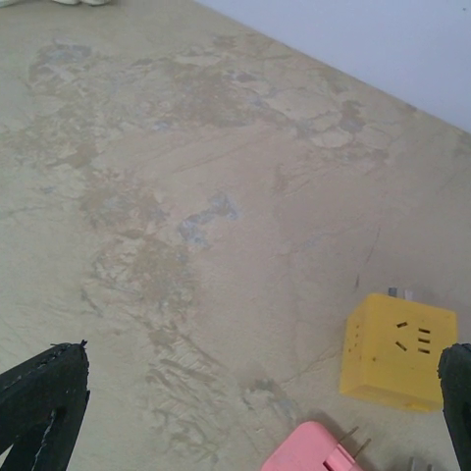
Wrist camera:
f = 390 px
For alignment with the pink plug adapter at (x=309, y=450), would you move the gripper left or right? right
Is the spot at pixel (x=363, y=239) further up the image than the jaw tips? yes
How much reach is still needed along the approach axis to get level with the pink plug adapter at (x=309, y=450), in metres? 0.086 metres
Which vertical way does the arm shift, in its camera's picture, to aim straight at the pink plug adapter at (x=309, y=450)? down
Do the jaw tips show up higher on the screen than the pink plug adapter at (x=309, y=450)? yes
